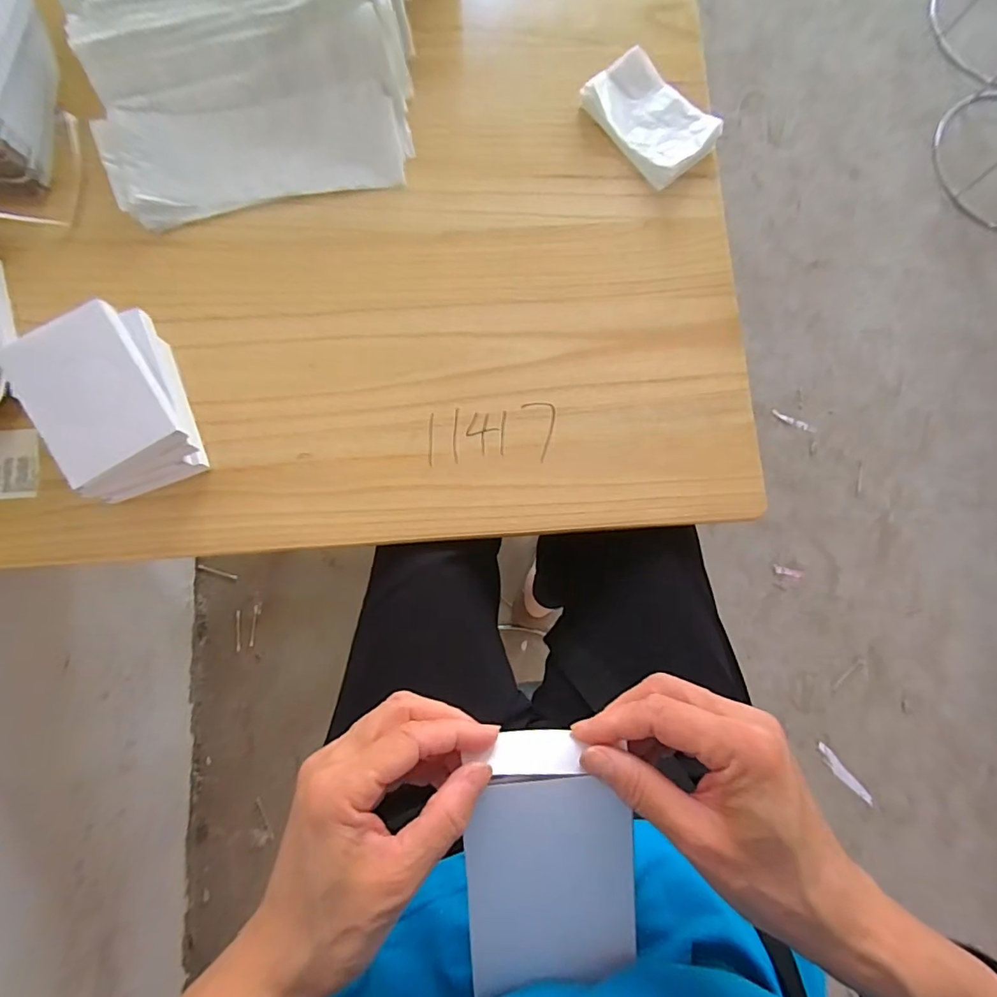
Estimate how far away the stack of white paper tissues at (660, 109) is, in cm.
52.0
